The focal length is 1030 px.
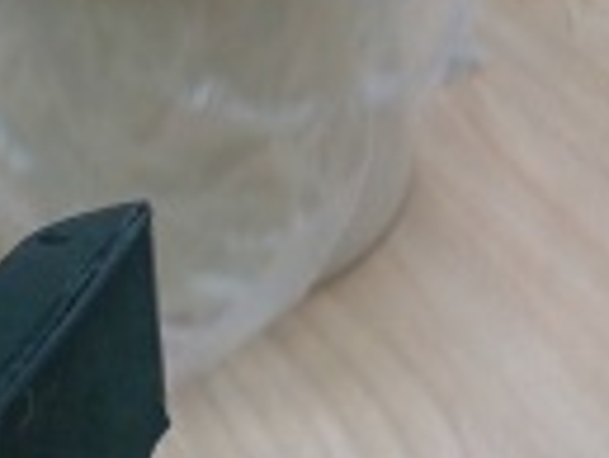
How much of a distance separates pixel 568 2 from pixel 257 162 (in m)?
0.210

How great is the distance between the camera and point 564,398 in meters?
0.273

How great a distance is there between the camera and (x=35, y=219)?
0.876 ft

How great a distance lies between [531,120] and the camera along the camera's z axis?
356 mm

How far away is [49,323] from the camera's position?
0.262 ft

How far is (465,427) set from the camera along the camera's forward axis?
0.271 metres

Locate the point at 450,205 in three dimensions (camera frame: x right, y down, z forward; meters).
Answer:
(0.048, -0.008, 0.330)

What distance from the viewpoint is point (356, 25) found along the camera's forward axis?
242 millimetres

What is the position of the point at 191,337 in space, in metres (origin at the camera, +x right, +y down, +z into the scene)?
(-0.029, 0.029, 0.278)

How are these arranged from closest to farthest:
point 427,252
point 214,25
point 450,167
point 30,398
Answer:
1. point 30,398
2. point 214,25
3. point 427,252
4. point 450,167

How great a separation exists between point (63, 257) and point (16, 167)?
174mm

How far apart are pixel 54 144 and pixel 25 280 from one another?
0.168 metres

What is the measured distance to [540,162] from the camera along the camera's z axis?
0.340 m

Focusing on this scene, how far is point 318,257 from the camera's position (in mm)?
268

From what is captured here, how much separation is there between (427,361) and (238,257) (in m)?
0.063

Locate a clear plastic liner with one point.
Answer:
[158,139]

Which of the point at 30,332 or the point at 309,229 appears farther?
the point at 309,229

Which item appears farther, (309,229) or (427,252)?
(427,252)
